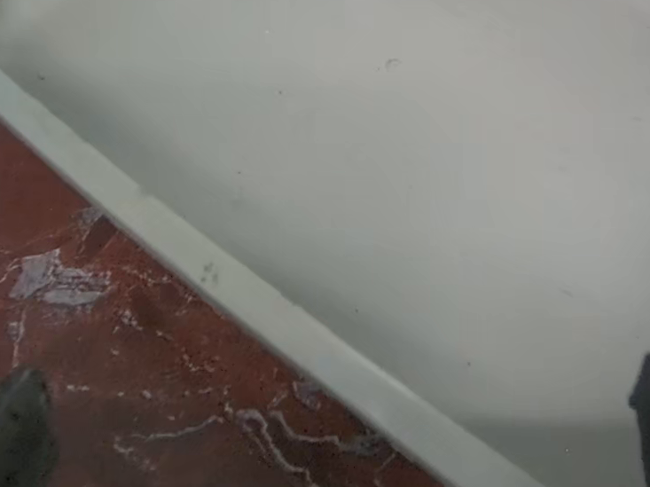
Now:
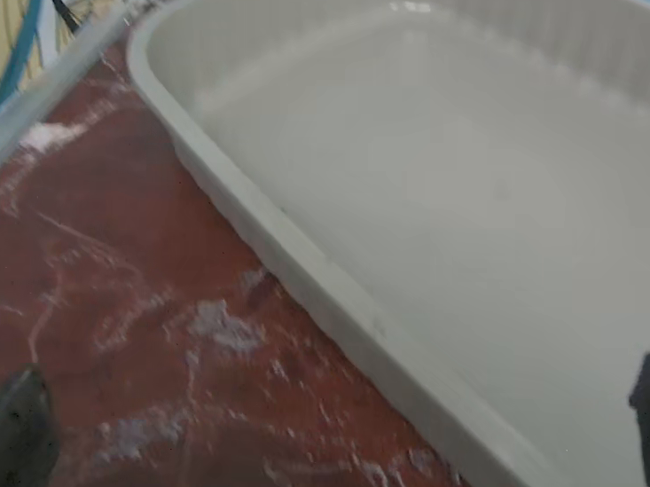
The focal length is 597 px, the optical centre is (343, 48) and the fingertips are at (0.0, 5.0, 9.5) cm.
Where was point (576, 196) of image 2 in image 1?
[477, 54]
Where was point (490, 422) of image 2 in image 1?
[358, 370]
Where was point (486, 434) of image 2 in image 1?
[353, 387]
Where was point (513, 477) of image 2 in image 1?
[391, 436]
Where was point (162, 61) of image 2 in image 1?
out of view
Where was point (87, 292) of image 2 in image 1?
out of view
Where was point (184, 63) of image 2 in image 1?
out of view
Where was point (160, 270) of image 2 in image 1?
out of view
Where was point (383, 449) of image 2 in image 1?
[262, 388]
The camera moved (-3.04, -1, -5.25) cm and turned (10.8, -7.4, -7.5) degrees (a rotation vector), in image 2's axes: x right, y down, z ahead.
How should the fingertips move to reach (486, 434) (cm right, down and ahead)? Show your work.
In image 1: (353, 387)
Lens distortion: small
Corrected for the turn = (353, 387) rotated by (-10.8, 7.4, 7.5) degrees = (378, 562)
Parallax in y = 562 - 434 = 128 px
Pixels from centre = 562 - 48 = 514 px
Depth = (focal length * move down - pixels from centre * move ahead) / parallax = (597 * (-1) - 514 * (-5.25)) / 128 = (-597 - (-2698.5)) / 128 = 2101.5 / 128 = 16.4 cm
Right of the camera: about 3.9 cm
Down from the camera: about 9.9 cm
Offset = (right, down, depth) - fingertips = (3.9, 9.9, 16.4) - (0.0, 5.0, 9.5) = (3.9, 4.9, 6.9) cm
Between the fingers? no
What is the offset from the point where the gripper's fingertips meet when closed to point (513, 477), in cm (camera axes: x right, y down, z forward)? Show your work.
In image 1: (391, 436)
Lens distortion: small
Corrected for the turn = (391, 436) rotated by (-10.8, 7.4, 7.5) degrees = (415, 638)
Parallax in y = 638 - 477 = 161 px
Pixels from centre = 638 - 48 = 590 px
Depth = (focal length * move down - pixels from centre * move ahead) / parallax = (597 * (-1) - 590 * (-5.25)) / 161 = (-597 - (-3097.5)) / 161 = 2500.5 / 161 = 15.5 cm
Right of the camera: about 4.4 cm
Down from the camera: about 10.5 cm
Offset = (right, down, depth) - fingertips = (4.4, 10.5, 15.5) - (0.0, 5.0, 9.5) = (4.4, 5.5, 6.0) cm
Between the fingers? no
